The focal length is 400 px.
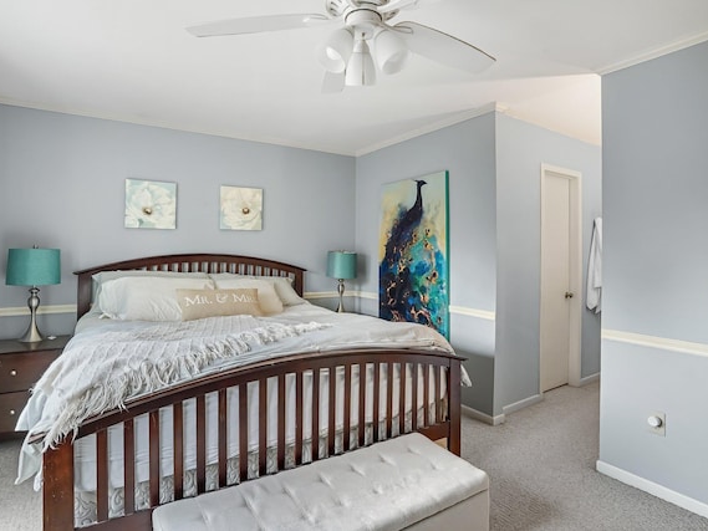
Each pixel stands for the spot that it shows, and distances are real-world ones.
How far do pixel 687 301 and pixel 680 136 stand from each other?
0.90 meters

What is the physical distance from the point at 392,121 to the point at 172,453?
3.10m

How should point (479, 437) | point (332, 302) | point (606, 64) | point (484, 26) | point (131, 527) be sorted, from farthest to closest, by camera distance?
point (332, 302) > point (479, 437) > point (606, 64) > point (484, 26) > point (131, 527)

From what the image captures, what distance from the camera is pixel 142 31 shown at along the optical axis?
7.02 ft

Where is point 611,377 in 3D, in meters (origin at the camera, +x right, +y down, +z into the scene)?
(1.59, 0.69, 2.55)

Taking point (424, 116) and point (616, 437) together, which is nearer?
point (616, 437)

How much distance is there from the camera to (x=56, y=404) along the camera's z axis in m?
1.44

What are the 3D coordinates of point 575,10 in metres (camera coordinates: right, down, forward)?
(1.06, -1.22, 1.97)

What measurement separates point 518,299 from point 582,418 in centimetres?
109

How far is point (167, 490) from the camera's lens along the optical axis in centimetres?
162

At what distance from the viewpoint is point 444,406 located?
2.38m

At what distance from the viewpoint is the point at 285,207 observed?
436cm

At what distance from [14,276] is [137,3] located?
2.14m

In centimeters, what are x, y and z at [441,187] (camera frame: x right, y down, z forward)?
(78, -71, 367)

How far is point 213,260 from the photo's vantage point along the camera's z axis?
152 inches

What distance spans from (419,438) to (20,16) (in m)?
2.93

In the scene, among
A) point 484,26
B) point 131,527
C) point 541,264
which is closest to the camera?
point 131,527

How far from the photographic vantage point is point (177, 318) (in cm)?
301

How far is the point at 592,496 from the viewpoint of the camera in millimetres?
2300

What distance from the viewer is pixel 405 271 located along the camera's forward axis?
4.06 meters

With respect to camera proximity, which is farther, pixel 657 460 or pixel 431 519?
pixel 657 460

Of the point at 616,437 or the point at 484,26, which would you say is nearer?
the point at 484,26

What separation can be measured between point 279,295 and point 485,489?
2.52 meters
